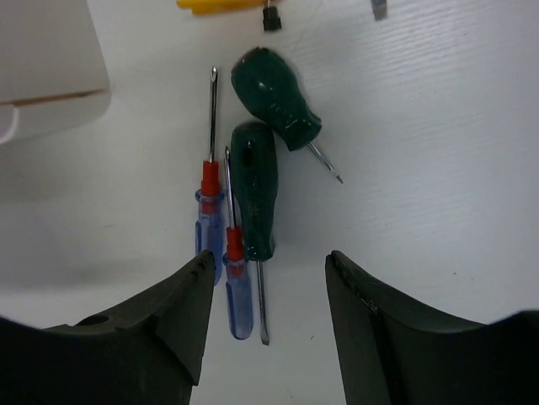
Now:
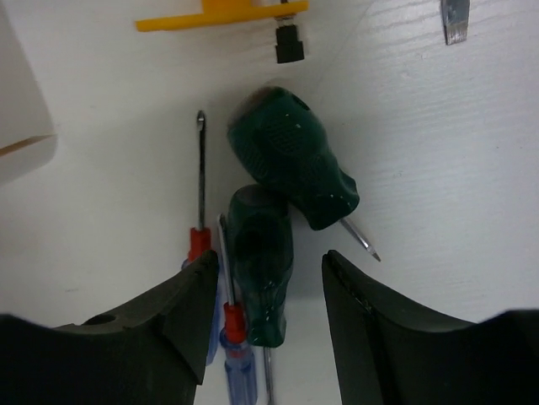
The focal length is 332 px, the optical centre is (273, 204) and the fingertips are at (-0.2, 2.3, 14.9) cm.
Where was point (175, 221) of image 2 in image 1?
[193, 156]
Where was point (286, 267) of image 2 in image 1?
[272, 185]
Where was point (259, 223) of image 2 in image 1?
[252, 150]
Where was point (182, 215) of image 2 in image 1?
[198, 151]
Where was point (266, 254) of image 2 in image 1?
[258, 175]
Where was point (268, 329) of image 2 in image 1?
[260, 240]
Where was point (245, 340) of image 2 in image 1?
[243, 258]
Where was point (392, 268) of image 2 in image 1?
[353, 190]
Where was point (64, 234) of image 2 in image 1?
[108, 175]
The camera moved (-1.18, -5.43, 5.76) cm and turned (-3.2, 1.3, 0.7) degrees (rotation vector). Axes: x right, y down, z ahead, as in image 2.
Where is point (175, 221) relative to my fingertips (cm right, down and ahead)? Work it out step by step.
Same point in image 1: (193, 156)
Lens distortion: small
Without the rotation = (193, 156) rotated by (3.2, -1.3, -0.7) degrees = (183, 138)
Shift in y = 138 - 221 = -83 px
Pixels from centre = 138 - 204 = -66 px
Depth = (focal length × move down - pixels from centre × move ahead) / shift = (332 × (-5.43) - (-66) × 5.76) / (-83) = (-1802.76 - (-380.16)) / (-83) = -1422.6 / (-83) = 17.1 cm
Right of the camera = (x - centre x) × depth / focal length = (175 - 273) × 17.1 / 332 = -5.0 cm
Down from the camera = (y - centre y) × depth / focal length = (221 - 204) × 17.1 / 332 = 0.9 cm
Offset = (right, down, depth) - fingertips = (-5.0, 0.9, 17.1) - (-0.2, 2.3, 14.9) = (-4.8, -1.4, 2.2) cm
Would closing now pinch that exact spot? no
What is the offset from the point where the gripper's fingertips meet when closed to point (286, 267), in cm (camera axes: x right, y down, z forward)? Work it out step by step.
Same point in image 1: (272, 185)
Lens distortion: small
Without the rotation = (272, 185) rotated by (3.2, -1.3, -0.7) degrees = (264, 166)
Shift in y = 166 - 267 = -101 px
Pixels from centre = 166 - 204 = -38 px
Depth = (focal length × move down - pixels from centre × move ahead) / shift = (332 × (-5.43) - (-38) × 5.76) / (-101) = (-1802.76 - (-218.88)) / (-101) = -1583.88 / (-101) = 15.7 cm
Right of the camera = (x - centre x) × depth / focal length = (286 - 273) × 15.7 / 332 = 0.6 cm
Down from the camera = (y - centre y) × depth / focal length = (267 - 204) × 15.7 / 332 = 3.0 cm
Offset = (right, down, depth) - fingertips = (0.6, 3.0, 15.7) - (-0.2, 2.3, 14.9) = (0.8, 0.7, 0.8) cm
Would closing now pinch that exact spot? yes
